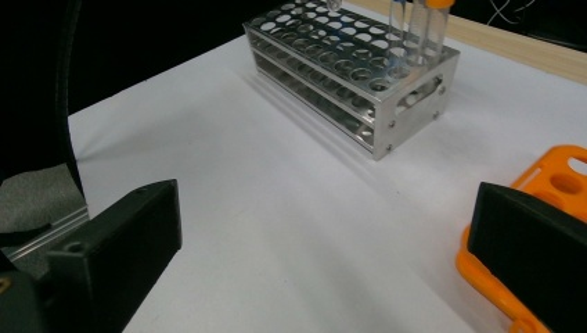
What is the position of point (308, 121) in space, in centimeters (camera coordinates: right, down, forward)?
(1.8, -5.5, 35.7)

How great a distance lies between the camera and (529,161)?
0.270 metres

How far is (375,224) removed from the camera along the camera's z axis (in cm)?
25.8

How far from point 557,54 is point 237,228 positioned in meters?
0.460

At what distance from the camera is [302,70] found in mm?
334

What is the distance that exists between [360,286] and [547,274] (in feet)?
0.566

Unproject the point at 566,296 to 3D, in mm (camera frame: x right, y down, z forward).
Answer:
(59, 28, 64)

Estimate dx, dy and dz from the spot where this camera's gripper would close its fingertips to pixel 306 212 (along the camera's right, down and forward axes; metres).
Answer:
(0.004, 0.033, 0.165)

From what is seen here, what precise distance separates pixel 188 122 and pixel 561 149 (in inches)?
14.96

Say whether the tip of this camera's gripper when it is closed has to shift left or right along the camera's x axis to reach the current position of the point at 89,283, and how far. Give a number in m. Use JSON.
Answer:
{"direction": "left", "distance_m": 0.047}

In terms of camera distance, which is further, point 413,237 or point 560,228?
point 413,237

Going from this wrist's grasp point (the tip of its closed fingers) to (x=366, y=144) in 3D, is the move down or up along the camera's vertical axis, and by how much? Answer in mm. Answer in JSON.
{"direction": "up", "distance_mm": 31}

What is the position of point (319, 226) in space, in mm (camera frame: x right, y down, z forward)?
(23, 52, 266)

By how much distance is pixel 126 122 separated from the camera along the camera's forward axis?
0.420m

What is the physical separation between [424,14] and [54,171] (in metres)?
1.776

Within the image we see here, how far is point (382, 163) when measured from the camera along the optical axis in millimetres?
298

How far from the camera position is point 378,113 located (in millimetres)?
257

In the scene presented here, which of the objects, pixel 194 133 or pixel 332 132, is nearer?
pixel 332 132

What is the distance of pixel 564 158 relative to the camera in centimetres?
21.1

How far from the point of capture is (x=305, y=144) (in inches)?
13.12

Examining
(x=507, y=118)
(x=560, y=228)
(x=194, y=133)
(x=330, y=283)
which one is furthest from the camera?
(x=194, y=133)

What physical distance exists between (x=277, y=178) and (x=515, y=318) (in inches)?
8.42

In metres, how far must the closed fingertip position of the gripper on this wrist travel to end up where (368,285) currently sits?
0.148

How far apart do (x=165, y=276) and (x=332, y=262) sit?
145 mm

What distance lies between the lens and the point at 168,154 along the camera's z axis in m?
0.363

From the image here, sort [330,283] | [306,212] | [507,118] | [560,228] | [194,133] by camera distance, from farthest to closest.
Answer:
[194,133] > [507,118] > [306,212] > [330,283] > [560,228]
